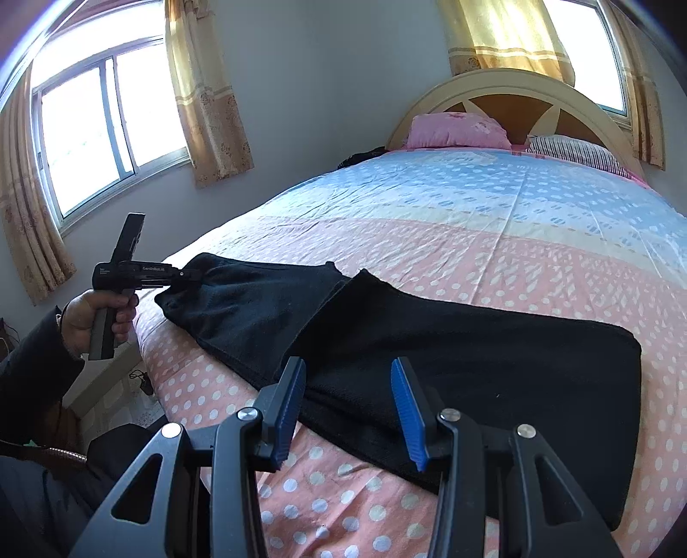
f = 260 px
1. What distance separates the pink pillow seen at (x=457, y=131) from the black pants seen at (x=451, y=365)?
55.8 in
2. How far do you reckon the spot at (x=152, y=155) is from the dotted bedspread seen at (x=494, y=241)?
67.8 in
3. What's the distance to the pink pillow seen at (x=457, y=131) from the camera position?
44.0 in
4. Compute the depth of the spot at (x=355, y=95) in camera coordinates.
68.0 in
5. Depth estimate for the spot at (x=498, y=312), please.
7.6 in
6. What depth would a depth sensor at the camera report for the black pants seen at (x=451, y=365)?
6.7 in
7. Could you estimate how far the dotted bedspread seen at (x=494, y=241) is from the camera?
13.1 in
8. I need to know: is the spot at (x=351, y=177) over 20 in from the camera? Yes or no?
Yes
